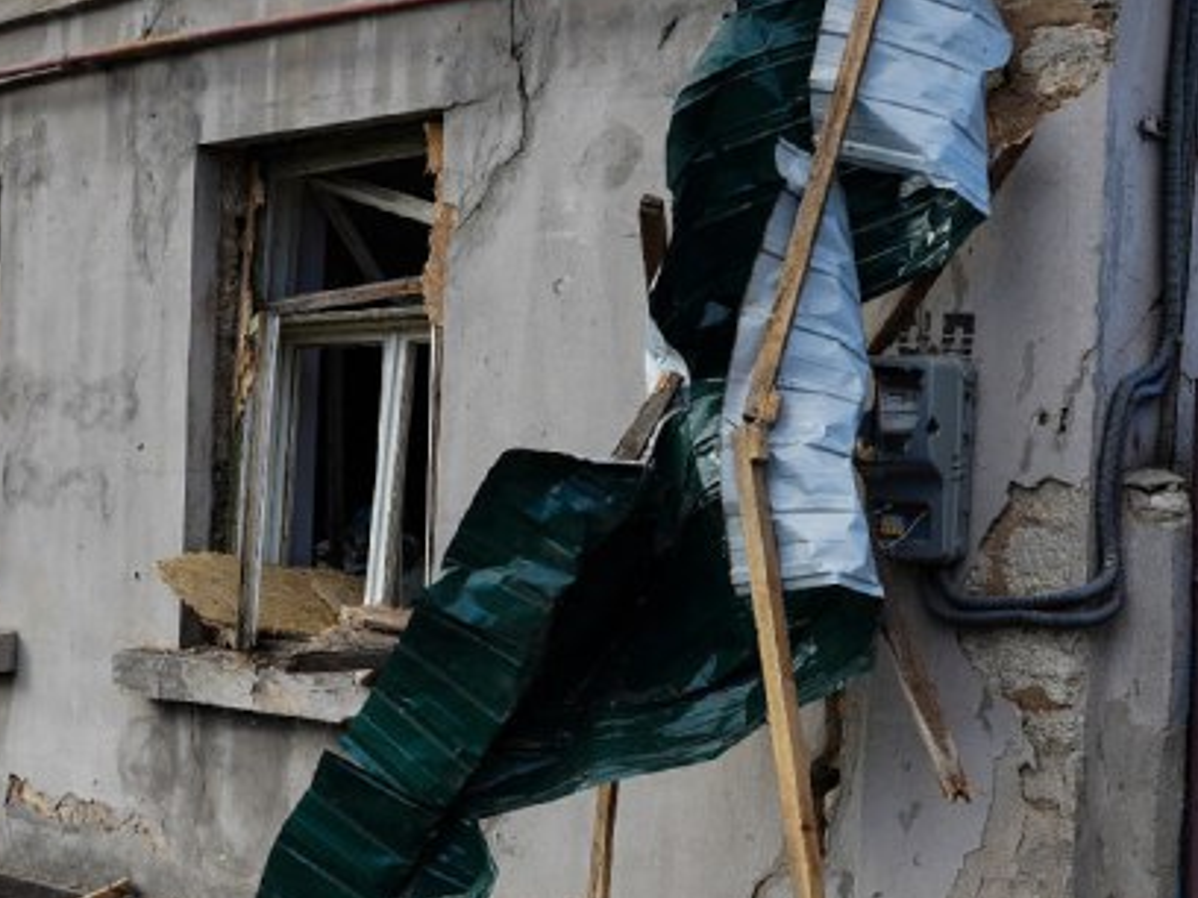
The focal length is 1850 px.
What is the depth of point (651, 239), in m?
4.496
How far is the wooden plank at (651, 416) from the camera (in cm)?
459.4
